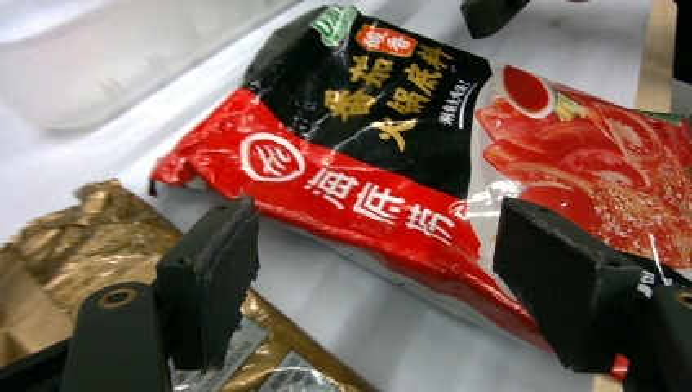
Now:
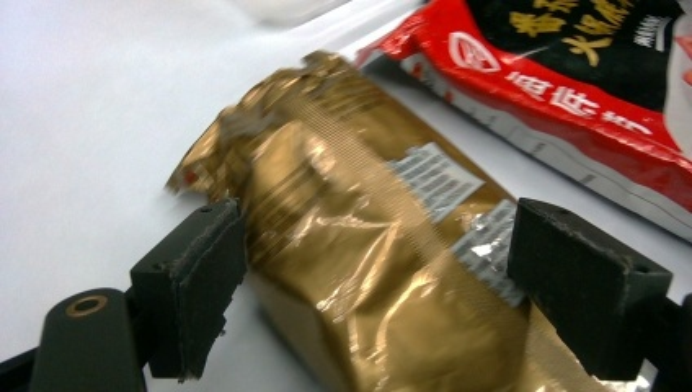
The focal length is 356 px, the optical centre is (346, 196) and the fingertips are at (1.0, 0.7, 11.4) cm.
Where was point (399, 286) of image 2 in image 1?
out of view
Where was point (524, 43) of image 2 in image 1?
[335, 130]
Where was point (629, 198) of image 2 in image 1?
[439, 302]
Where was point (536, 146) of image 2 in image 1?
[347, 253]
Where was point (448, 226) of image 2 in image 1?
out of view
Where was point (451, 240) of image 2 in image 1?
out of view
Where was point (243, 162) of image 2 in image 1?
out of view
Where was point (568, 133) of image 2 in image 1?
[362, 250]
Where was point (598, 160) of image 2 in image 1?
[398, 273]
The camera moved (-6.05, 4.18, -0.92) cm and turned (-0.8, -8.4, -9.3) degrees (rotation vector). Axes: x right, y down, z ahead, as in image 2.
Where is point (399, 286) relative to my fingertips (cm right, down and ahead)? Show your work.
Same point in image 1: out of view, so can't triangulate
Depth by eye ~ 9.4 cm
Right of the camera = (x - centre x) * depth / focal length = (399 - 346) * 9.4 / 356 = 1.4 cm
Down from the camera = (y - centre y) * depth / focal length = (286 - 196) * 9.4 / 356 = 2.4 cm
Offset = (right, down, depth) - fingertips = (1.4, 2.4, 9.4) - (1.0, 0.7, 11.4) = (0.4, 1.7, -2.0) cm
Between the fingers? yes
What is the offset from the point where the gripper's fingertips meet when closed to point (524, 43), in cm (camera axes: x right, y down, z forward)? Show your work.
Same point in image 1: (335, 130)
Lens distortion: small
Corrected for the turn = (335, 130) rotated by (0.8, 8.4, 9.3) degrees = (399, 128)
Parallax in x = 399 - 524 = -125 px
Pixels from centre = 399 - 346 = 53 px
Depth = (focal length * move right - pixels from centre * move ahead) / parallax = (356 * (-6.05) - 53 * (-0.92)) / (-125) = (-2153.8 - (-48.76)) / (-125) = -2105.04 / (-125) = 16.8 cm
Right of the camera = (x - centre x) * depth / focal length = (524 - 346) * 16.8 / 356 = 8.4 cm
Down from the camera = (y - centre y) * depth / focal length = (43 - 196) * 16.8 / 356 = -7.2 cm
Offset = (right, down, depth) - fingertips = (8.4, -7.2, 16.8) - (1.0, 0.7, 11.4) = (7.4, -7.9, 5.4) cm
Between the fingers? no
